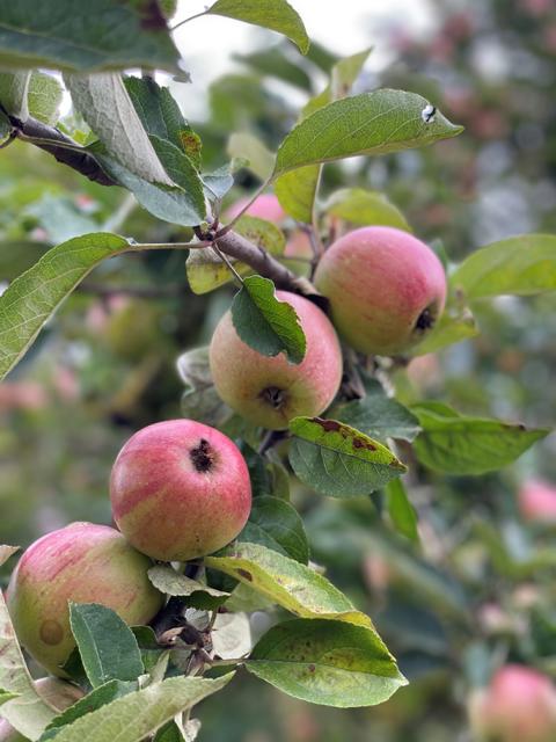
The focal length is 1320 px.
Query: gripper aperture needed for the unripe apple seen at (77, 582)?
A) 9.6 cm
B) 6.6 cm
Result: B
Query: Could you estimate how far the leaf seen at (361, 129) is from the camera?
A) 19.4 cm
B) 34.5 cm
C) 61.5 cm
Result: C
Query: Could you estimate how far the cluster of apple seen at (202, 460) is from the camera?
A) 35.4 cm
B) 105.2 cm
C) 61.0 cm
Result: C
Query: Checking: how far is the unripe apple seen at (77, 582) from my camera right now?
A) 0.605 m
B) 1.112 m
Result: A
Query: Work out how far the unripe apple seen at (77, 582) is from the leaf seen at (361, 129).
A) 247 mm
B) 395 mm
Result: A
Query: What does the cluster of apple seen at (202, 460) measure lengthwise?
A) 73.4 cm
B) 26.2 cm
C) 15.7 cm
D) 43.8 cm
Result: B
